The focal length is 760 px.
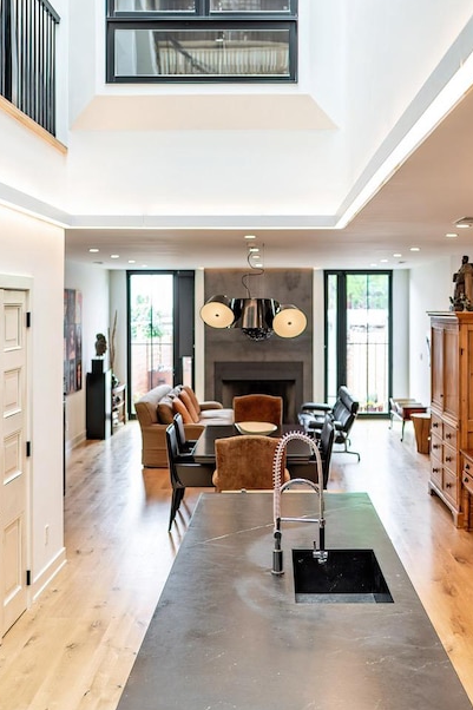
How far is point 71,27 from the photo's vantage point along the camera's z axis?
575 cm

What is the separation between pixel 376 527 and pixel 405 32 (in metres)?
2.26

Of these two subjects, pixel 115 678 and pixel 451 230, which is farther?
pixel 451 230

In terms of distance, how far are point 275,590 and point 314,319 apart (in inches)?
390

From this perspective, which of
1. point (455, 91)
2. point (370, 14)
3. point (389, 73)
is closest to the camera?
point (455, 91)

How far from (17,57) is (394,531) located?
4844 mm

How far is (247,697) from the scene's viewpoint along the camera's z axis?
196cm

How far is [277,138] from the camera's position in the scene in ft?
19.3

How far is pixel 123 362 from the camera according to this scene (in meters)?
13.9

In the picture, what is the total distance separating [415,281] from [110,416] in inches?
227

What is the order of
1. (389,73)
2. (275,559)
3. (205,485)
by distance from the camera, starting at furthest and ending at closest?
(205,485) > (389,73) > (275,559)

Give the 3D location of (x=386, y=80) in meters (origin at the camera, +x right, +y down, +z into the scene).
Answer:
(0.76, -1.39, 3.93)

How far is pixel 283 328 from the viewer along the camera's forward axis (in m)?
6.50

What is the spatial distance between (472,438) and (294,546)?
427cm

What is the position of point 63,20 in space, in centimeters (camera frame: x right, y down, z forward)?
(-125, -242, 570)

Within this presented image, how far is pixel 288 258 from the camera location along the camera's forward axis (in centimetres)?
942

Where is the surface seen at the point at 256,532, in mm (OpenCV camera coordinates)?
(94, 827, 3511)

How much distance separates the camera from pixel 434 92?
8.02ft

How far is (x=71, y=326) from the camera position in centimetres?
1083

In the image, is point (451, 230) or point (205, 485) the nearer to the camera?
point (451, 230)

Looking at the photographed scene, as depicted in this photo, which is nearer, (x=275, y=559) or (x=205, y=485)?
(x=275, y=559)

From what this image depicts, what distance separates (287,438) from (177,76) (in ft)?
12.1

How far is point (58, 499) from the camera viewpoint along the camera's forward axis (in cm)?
574
